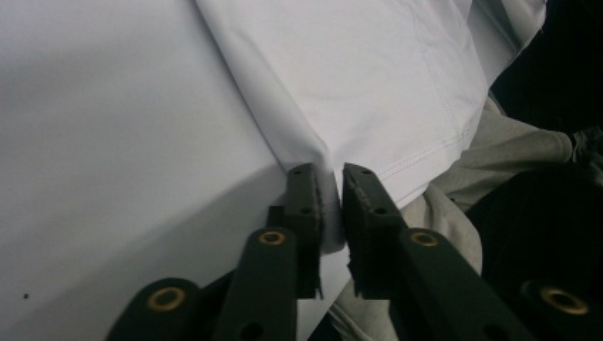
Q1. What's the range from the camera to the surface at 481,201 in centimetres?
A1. 30.0

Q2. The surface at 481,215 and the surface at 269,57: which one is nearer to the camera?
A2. surface at 269,57

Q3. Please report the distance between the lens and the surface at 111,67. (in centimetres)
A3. 9.1

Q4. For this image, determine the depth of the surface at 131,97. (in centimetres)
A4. 9.2

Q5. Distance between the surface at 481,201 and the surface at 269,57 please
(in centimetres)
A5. 27.0

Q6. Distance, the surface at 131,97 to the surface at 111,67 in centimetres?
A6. 1.0

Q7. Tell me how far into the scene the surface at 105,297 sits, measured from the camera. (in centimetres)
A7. 7.6

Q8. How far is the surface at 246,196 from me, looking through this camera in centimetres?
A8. 10.3

